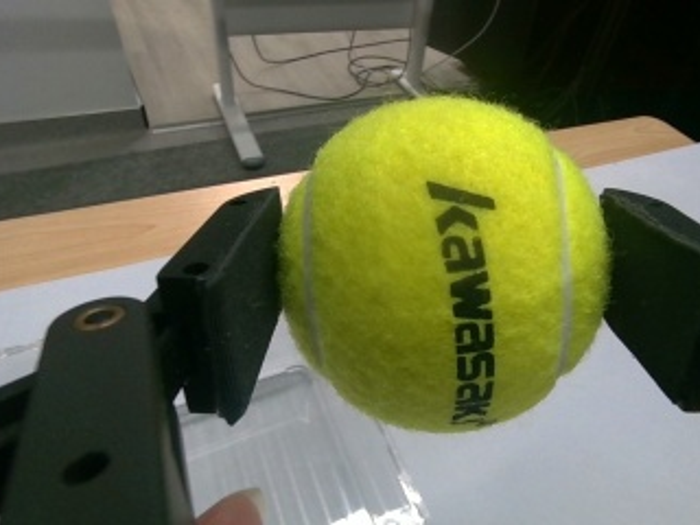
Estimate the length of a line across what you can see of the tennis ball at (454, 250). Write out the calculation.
Physical span ≈ 5.1 cm
Opposite edges: (328, 376), (554, 151)
Apparent span = √((554 - 328)² + (376 - 151)²) = 319 px
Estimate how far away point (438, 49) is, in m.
2.25
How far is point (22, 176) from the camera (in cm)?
136.1
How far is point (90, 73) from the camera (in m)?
1.49
